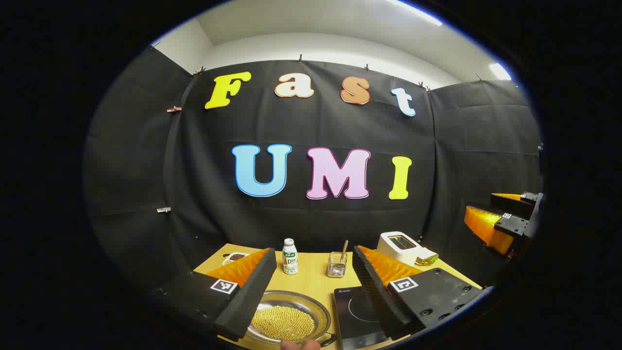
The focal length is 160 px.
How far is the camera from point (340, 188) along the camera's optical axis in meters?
0.79

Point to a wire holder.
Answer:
(336, 265)

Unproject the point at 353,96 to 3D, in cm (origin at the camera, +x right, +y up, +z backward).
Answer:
(25.5, 54.8, -77.6)

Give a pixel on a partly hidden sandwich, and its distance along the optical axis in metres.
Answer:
(427, 257), 0.457 metres

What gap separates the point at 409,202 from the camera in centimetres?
79.0

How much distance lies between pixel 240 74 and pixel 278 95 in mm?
368

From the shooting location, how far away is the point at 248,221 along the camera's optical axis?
0.77 meters

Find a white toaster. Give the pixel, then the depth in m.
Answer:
[401, 247], 0.493 m

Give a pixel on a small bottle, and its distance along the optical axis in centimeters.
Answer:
(290,256), 54.3 centimeters

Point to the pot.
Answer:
[286, 318]

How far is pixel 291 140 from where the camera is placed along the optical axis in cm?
76.4

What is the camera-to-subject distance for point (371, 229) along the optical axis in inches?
31.42

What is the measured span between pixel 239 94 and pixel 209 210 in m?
0.79

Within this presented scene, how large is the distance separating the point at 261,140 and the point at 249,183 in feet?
0.84

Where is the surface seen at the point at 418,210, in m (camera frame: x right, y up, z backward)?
(0.680, -0.229, -0.789)

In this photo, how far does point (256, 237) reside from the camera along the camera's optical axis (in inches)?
30.63

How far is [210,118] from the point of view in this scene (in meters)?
0.73

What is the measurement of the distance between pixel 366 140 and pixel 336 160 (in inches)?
8.58

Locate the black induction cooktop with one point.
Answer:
[357,316]

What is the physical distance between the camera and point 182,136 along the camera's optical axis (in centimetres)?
68.2
